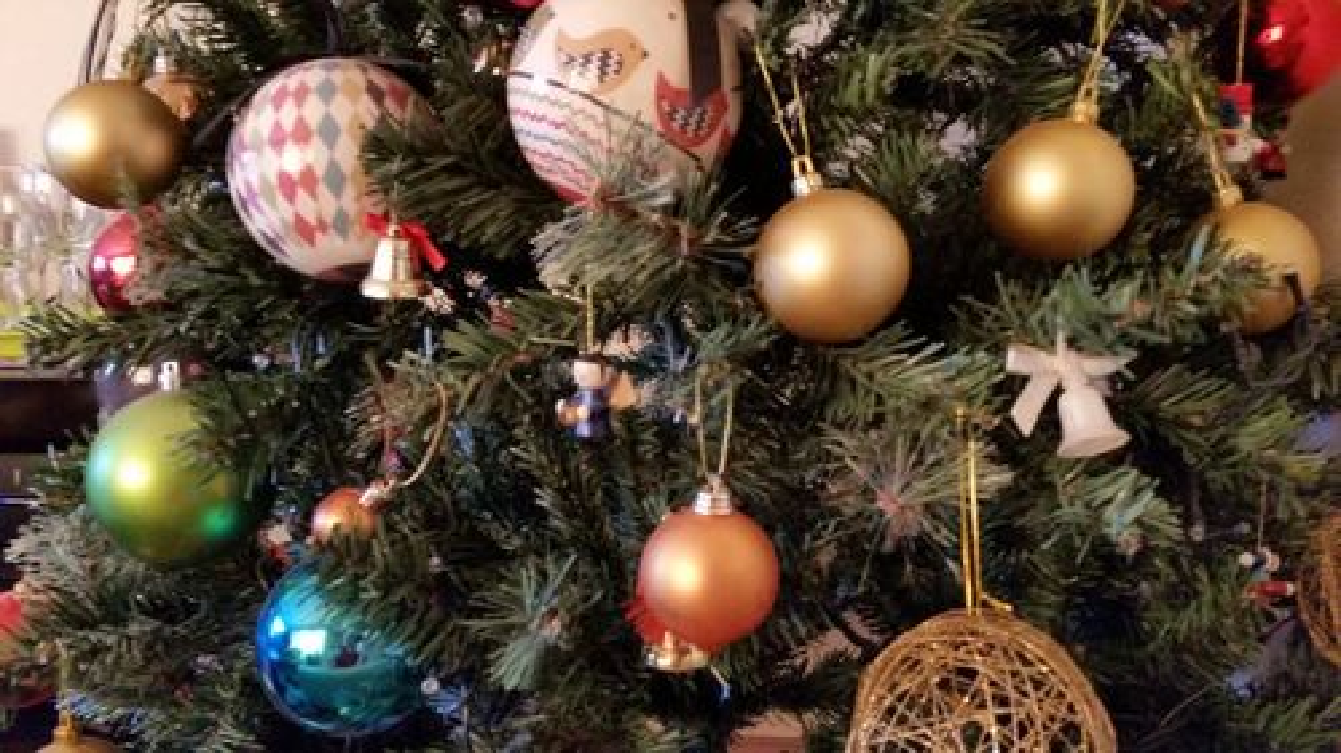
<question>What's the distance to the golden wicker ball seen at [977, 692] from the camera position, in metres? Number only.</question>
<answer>0.743</answer>
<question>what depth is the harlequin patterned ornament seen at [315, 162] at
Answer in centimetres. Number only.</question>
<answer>80.3</answer>
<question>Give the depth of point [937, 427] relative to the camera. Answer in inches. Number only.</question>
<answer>29.0</answer>
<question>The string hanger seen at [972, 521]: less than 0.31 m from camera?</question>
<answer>No</answer>
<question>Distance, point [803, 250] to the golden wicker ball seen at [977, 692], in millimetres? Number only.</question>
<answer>174</answer>
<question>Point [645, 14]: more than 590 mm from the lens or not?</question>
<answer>Yes</answer>
